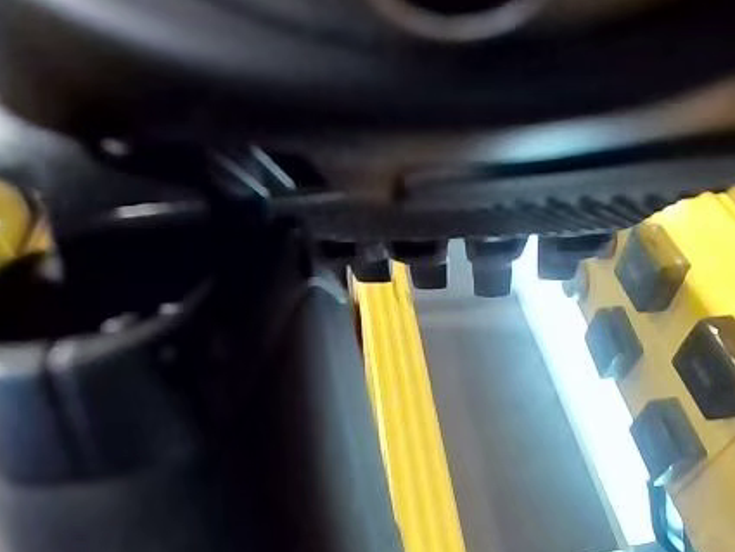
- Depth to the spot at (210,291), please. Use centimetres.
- Approximately 5.6 centimetres.
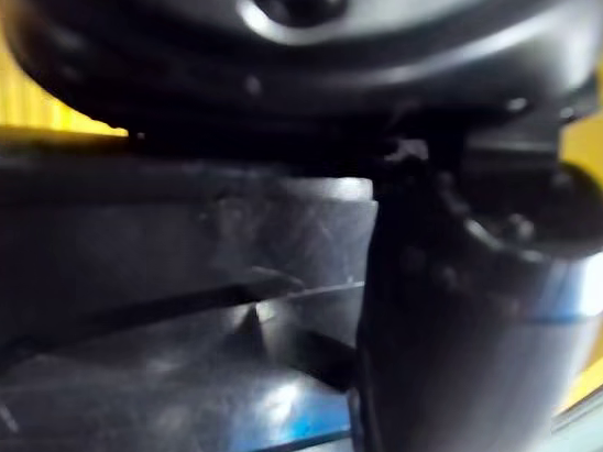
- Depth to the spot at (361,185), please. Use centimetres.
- Approximately 7.9 centimetres.
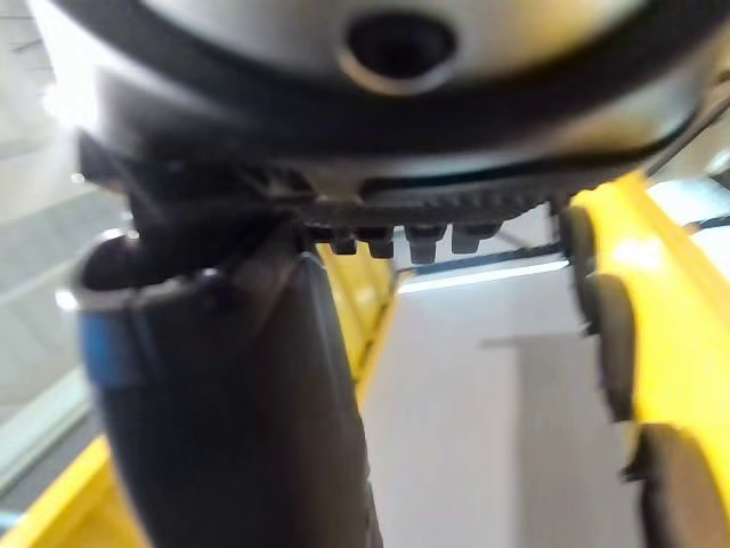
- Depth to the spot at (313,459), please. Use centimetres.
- Approximately 6.6 centimetres.
